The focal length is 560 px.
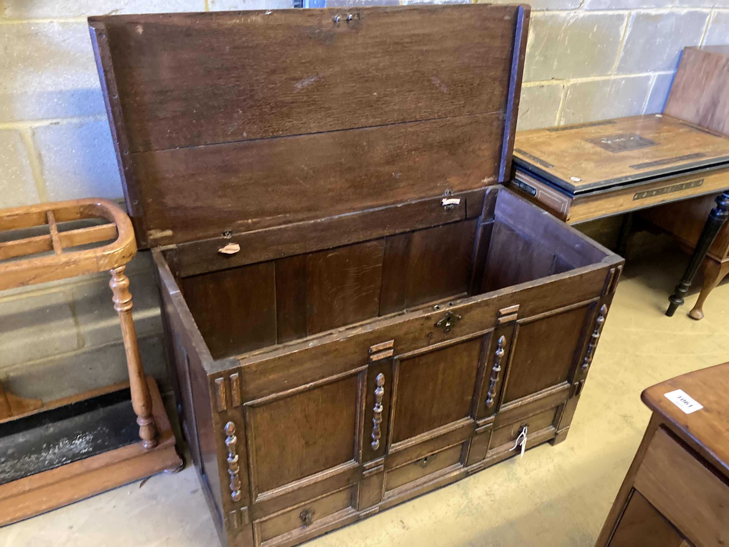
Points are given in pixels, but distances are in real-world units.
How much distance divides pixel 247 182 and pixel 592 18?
4.57 feet

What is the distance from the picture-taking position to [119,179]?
1.49 m

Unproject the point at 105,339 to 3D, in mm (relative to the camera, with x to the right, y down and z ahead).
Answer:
(-774, 197, 1680)

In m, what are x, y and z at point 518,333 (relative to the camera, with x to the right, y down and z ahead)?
(0.38, 0.15, 1.39)

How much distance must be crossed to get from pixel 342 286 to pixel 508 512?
0.79 meters

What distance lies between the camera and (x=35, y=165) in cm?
138

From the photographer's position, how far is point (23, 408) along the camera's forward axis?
1626 millimetres

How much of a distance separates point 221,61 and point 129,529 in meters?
1.19

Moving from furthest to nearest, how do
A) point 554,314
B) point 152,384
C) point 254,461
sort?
point 152,384
point 554,314
point 254,461

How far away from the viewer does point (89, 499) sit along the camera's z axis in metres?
1.52

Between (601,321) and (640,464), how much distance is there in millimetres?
563

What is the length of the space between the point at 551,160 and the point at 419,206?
46 cm

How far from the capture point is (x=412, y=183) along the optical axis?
1650 millimetres

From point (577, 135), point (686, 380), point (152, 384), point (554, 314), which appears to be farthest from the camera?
point (577, 135)

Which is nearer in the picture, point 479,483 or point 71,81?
point 71,81

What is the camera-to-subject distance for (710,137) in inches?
81.4

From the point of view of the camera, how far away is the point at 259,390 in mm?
1082

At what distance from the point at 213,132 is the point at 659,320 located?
77.1 inches

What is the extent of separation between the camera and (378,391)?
124 cm

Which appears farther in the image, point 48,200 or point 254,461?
point 48,200

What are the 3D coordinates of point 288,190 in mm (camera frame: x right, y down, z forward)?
(-200, -217, 1473)

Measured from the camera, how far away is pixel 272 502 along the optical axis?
49.9 inches

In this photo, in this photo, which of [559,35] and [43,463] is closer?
[43,463]
